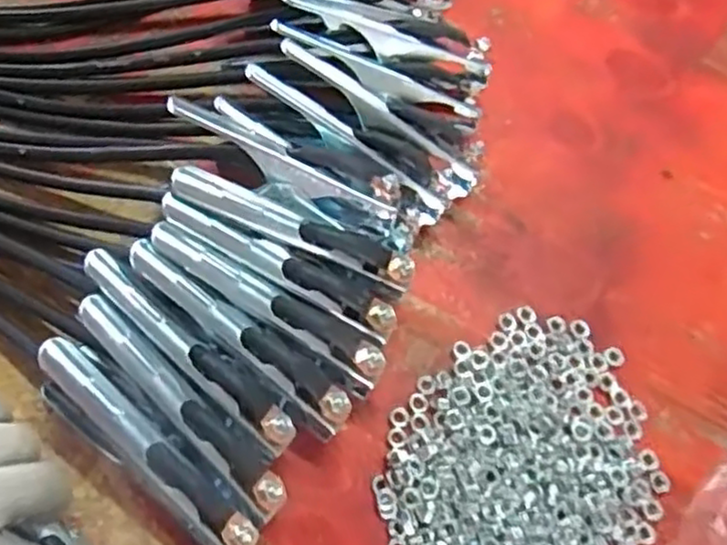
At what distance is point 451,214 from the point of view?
1.434ft

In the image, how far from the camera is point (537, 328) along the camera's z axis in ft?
1.387

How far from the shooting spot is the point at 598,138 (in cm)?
48.0

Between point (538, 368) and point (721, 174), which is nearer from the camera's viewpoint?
point (538, 368)

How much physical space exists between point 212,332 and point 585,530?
0.685ft

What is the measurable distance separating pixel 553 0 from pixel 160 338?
0.364 meters

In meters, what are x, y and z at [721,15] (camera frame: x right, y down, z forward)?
(0.236, -0.179, 0.515)

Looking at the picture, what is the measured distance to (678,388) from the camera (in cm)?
42.8

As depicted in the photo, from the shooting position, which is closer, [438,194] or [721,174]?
[438,194]

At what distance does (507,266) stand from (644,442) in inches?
4.45

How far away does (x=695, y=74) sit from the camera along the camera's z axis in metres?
0.499

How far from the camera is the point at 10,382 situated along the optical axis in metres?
0.371

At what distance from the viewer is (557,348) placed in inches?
16.55

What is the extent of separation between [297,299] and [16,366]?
0.166 metres

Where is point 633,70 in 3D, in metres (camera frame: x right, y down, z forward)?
(0.174, -0.138, 0.497)

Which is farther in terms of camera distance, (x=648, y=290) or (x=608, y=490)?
(x=648, y=290)

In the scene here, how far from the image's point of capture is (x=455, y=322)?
1.386 ft

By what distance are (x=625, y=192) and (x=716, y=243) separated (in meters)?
0.056

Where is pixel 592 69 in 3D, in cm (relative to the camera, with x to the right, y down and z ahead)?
(14.8, -13.9, 49.4)

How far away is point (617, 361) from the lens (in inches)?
16.73

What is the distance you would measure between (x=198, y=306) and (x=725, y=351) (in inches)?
11.48
